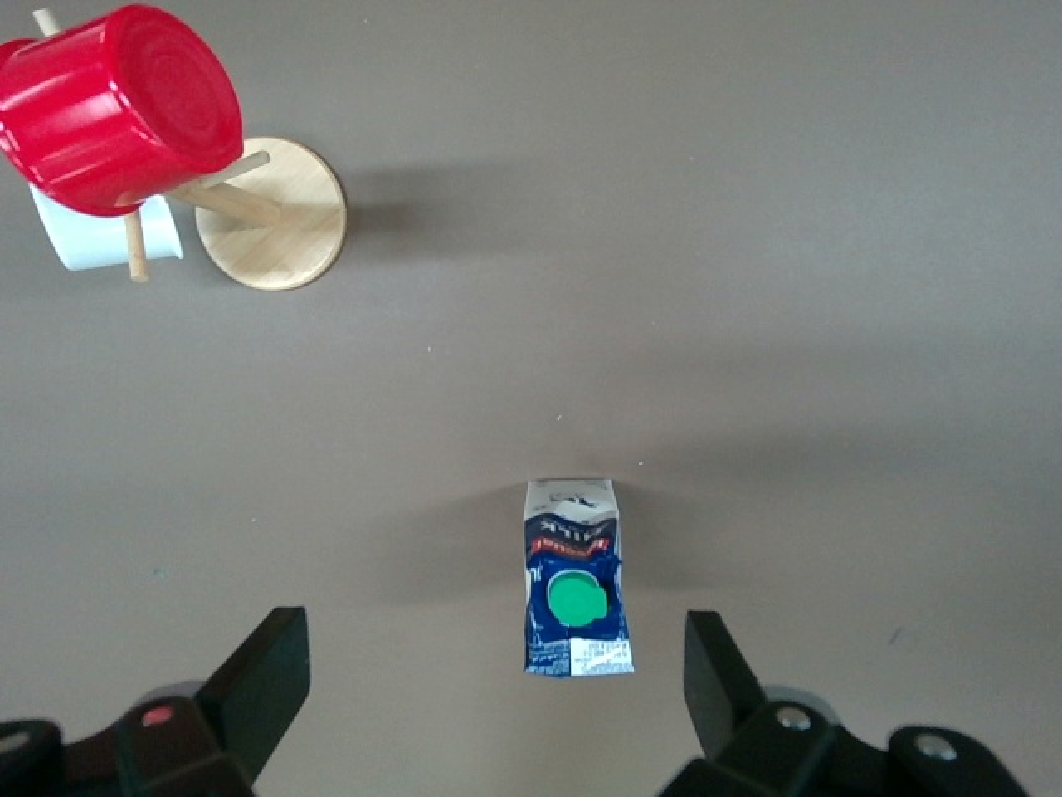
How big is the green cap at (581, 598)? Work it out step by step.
Real span ≈ 3.5 cm
Endpoints: (548, 598), (606, 598)
Apparent span = 606 - 548 = 58 px
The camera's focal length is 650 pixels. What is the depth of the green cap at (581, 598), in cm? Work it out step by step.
Depth = focal length · real span / apparent span = 650 · 3.5 / 58 = 39.2 cm
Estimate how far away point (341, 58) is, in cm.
53.0
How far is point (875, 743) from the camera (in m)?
0.626
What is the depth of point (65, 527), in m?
0.593
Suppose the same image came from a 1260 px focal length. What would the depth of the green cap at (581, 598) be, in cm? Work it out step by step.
Depth = focal length · real span / apparent span = 1260 · 3.5 / 58 = 76.0 cm
